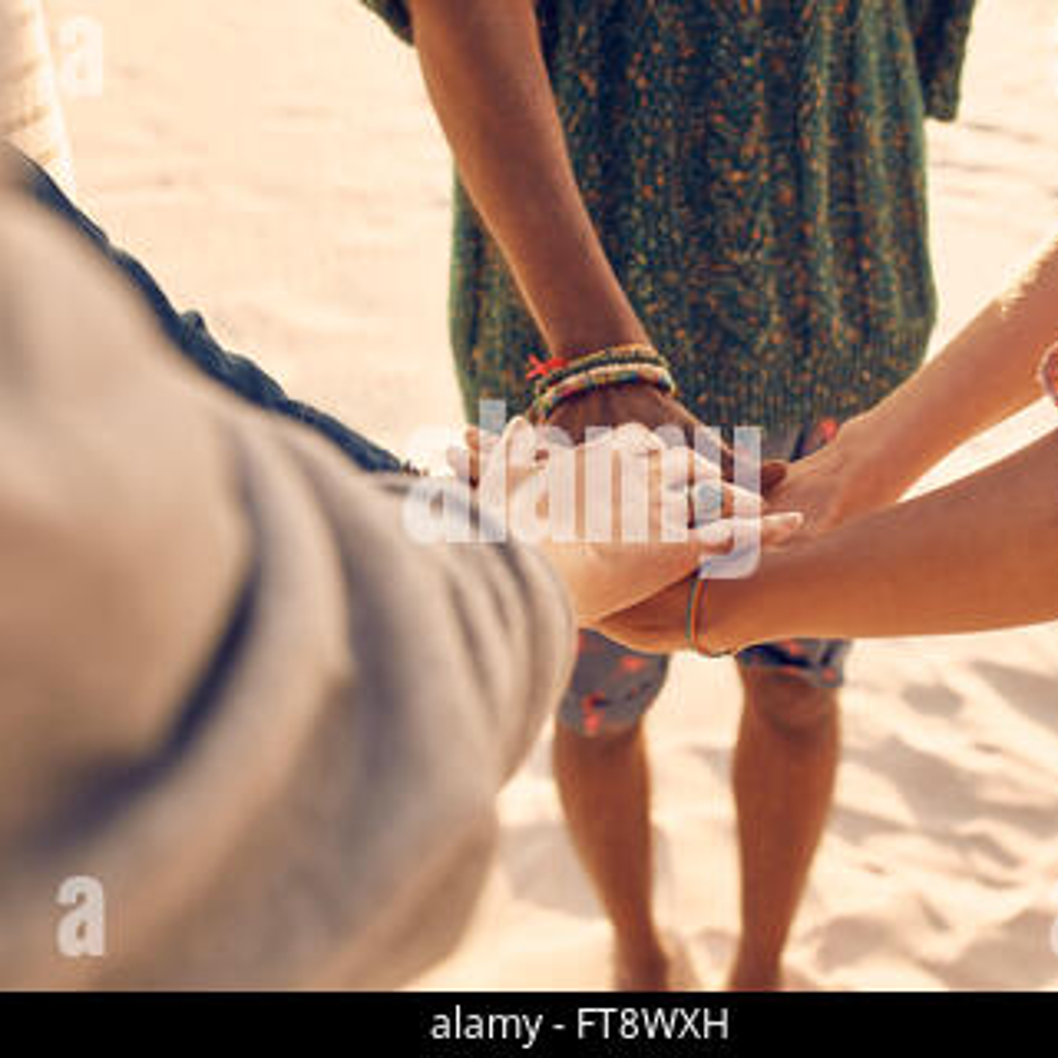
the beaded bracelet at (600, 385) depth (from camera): 83 cm.
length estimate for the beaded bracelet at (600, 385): 7 cm.
